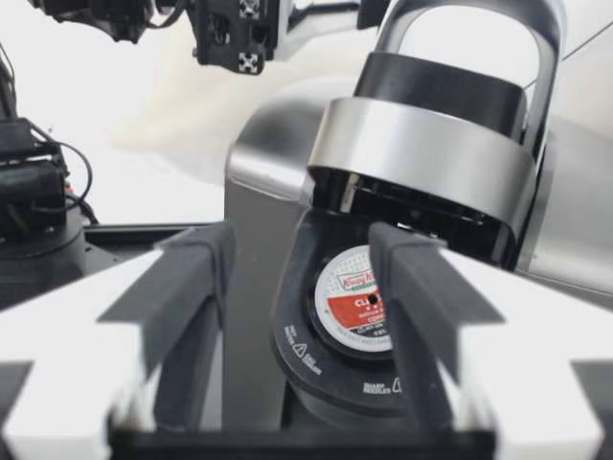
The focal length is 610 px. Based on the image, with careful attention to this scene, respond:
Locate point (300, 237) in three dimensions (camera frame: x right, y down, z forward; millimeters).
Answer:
(-2, -1, 296)

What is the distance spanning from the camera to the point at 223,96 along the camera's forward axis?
0.891 metres

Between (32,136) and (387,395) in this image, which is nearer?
(387,395)

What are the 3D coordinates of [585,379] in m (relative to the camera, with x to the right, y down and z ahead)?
(0.028, 0.014, 0.060)

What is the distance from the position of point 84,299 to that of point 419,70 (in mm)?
209

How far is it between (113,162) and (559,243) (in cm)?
78.7

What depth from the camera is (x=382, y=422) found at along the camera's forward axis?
267mm

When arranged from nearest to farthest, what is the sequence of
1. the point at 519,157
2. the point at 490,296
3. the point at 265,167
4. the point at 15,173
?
the point at 490,296, the point at 519,157, the point at 265,167, the point at 15,173

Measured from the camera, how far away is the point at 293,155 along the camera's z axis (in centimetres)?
35.8

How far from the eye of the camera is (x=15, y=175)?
552mm

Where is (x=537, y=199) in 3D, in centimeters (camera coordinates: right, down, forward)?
(12.6, -2.1, 32.9)

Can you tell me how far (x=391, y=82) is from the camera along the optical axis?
0.260 m

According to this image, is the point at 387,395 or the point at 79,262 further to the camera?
the point at 79,262

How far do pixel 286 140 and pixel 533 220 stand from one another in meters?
0.148

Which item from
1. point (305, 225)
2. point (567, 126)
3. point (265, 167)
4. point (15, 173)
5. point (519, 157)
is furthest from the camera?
point (15, 173)

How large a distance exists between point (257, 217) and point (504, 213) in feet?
0.513

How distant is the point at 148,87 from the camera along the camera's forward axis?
92.7 cm

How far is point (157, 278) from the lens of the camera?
0.284 feet

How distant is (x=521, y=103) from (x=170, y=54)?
719 mm

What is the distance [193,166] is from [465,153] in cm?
75.2

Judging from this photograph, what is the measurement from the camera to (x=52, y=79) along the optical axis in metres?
0.986

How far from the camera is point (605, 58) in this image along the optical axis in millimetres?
538

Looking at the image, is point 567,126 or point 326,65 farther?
point 326,65
